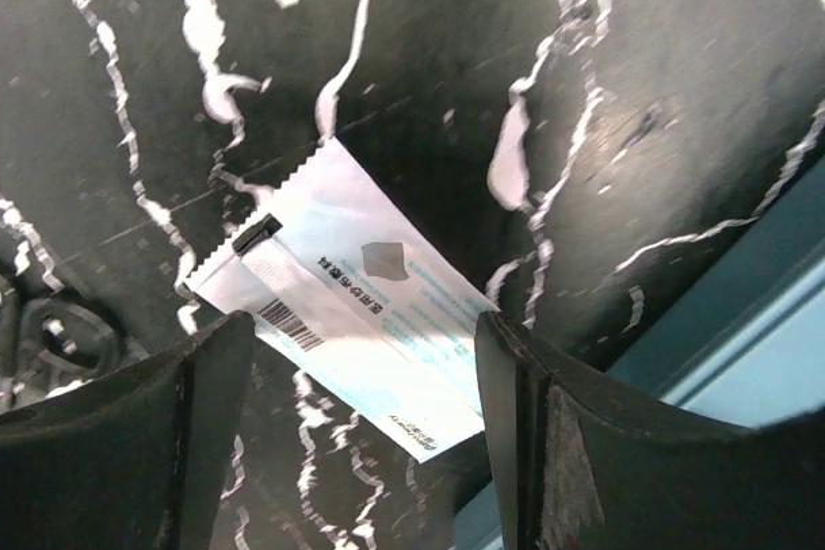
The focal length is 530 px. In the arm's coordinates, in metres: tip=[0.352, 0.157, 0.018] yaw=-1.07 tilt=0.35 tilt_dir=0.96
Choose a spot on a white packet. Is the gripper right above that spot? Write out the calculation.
White packet: pixel (351, 294)
Where the gripper would land: (365, 311)
Gap right in the image ≈ -0.004 m
Gap up in the image ≈ 0.006 m
Image right, in the arm's axes = (cos(yaw), sin(yaw)) = (cos(-1.07), sin(-1.07)) = (0.480, -0.877)
Image up, in the arm's axes = (-sin(yaw), cos(yaw)) = (0.877, 0.480)
Move = gap right * image right + gap up * image up = -0.004 * (0.480, -0.877) + 0.006 * (0.877, 0.480) = (0.003, 0.006) m
New position = tip + move = (0.352, 0.157) + (0.003, 0.006) = (0.355, 0.163) m
Length of the move = sqrt(0.003^2 + 0.006^2) = 0.007 m
Lined up (within 0.02 m)? 0.007 < 0.02, so yes
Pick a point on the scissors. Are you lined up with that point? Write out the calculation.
Scissors: pixel (31, 350)
Where the gripper would land: (365, 311)
Gap right in the image ≈ -0.108 m
Gap up in the image ≈ -0.025 m
Image right, in the arm's axes = (cos(yaw), sin(yaw)) = (cos(-1.07), sin(-1.07)) = (0.480, -0.877)
Image up, in the arm's axes = (-sin(yaw), cos(yaw)) = (0.877, 0.480)
Move = gap right * image right + gap up * image up = -0.108 * (0.480, -0.877) + (-0.025) * (0.877, 0.480) = (-0.074, 0.083) m
New position = tip + move = (0.352, 0.157) + (-0.074, 0.083) = (0.278, 0.240) m
Length of the move = sqrt((-0.074)^2 + 0.083^2) = 0.111 m
Lined up (within 0.02 m)? 0.111 >= 0.02, so no
